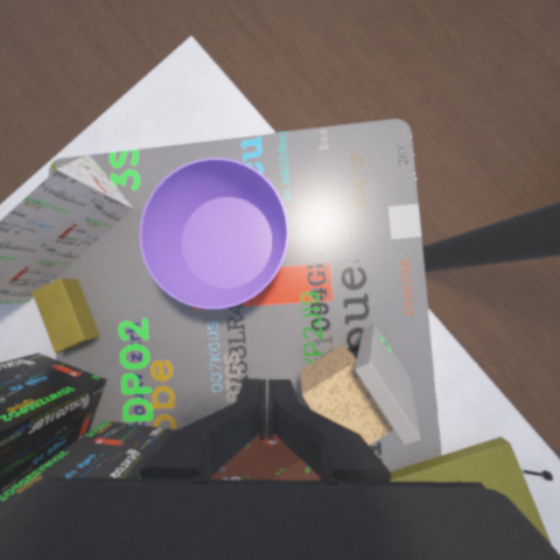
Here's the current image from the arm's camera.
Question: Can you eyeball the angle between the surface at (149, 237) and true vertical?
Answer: 11°

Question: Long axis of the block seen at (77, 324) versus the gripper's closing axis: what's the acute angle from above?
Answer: 65°

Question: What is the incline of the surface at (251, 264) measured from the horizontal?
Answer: 0°

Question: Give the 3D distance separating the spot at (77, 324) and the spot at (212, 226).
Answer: 6 inches

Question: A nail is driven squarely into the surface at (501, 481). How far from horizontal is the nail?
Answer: 90°

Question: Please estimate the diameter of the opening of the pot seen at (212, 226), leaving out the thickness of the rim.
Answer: 4 inches

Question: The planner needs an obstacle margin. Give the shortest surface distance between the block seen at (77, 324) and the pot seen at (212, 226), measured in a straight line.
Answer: 4 inches

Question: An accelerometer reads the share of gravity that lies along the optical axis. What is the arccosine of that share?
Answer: 3°

